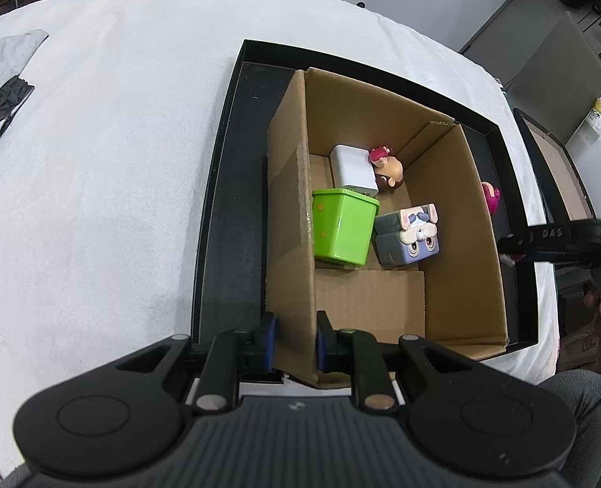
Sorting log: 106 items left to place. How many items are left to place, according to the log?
106 items

In this picture, how far from the camera is the cardboard box at pixel (x=376, y=301) (centimeters)?
23.7 cm

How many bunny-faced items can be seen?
There is one bunny-faced item.

Please report the distance between the lens and the box wall at pixel (x=289, y=239). In centimeters, please.
15.6 cm

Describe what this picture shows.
A black gripper is held over an open brown box with a few small colourful items inside, set in a black tray on a white cloth.

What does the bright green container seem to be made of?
It seems to be made of plastic.

